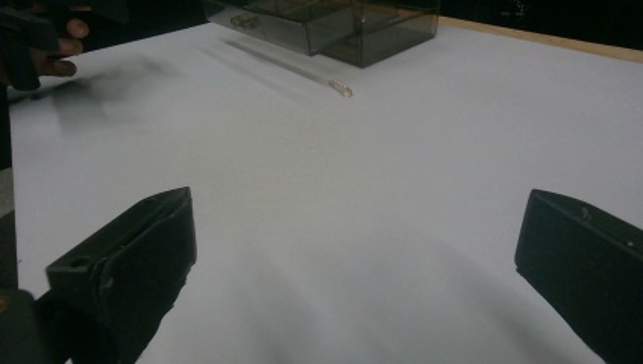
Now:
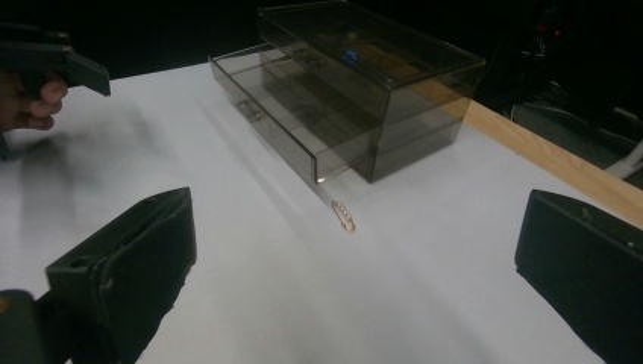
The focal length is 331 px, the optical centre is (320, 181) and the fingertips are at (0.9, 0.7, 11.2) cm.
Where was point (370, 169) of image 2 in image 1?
[359, 53]
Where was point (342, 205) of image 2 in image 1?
[338, 80]
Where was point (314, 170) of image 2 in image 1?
[307, 39]
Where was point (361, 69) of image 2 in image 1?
out of view
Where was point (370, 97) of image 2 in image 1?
out of view
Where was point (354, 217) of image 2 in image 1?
[350, 87]
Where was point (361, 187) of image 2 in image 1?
[354, 71]
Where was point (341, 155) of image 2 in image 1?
[329, 29]
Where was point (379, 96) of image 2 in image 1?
out of view
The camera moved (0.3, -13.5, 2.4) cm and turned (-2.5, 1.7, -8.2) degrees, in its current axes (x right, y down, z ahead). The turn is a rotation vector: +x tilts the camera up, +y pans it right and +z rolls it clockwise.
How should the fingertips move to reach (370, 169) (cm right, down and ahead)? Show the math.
Match in image 1: (359, 53)
Lens distortion: small
With the camera's turn undone = (359, 53) rotated by (2.5, -1.7, 8.2) degrees = (369, 43)
Shift in y = 43 − 169 = -126 px
Pixels from centre = 43 − 181 = -138 px
Depth = (focal length × move down − pixels from centre × move ahead) ÷ shift = (331 × (-13.5) − (-138) × 2.4) ÷ (-126) = (-4468.5 − (-331.2)) ÷ (-126) = -4137.3 ÷ (-126) = 32.8 cm
Right of the camera = (x − centre x) × depth ÷ focal length = (370 − 320) × 32.8 ÷ 331 = 5.0 cm
Down from the camera = (y − centre y) × depth ÷ focal length = (169 − 181) × 32.8 ÷ 331 = -1.2 cm
Offset = (right, down, depth) − fingertips = (5.0, -1.2, 32.8) − (0.9, 0.7, 11.2) = (4.1, -1.9, 21.6) cm
Would closing now pinch that exact spot? no
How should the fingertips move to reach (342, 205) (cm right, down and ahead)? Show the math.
Match in image 1: (338, 80)
Lens distortion: small
With the camera's turn undone = (338, 80) rotated by (2.5, -1.7, 8.2) degrees = (344, 67)
Shift in y = 67 − 205 = -138 px
Pixels from centre = 67 − 181 = -114 px
Depth = (focal length × move down − pixels from centre × move ahead) ÷ shift = (331 × (-13.5) − (-114) × 2.4) ÷ (-138) = (-4468.5 − (-273.6)) ÷ (-138) = -4194.9 ÷ (-138) = 30.4 cm
Right of the camera = (x − centre x) × depth ÷ focal length = (342 − 320) × 30.4 ÷ 331 = 2.0 cm
Down from the camera = (y − centre y) × depth ÷ focal length = (205 − 181) × 30.4 ÷ 331 = 2.2 cm
Offset = (right, down, depth) − fingertips = (2.0, 2.2, 30.4) − (0.9, 0.7, 11.2) = (1.1, 1.5, 19.2) cm
Would closing now pinch that exact spot? no
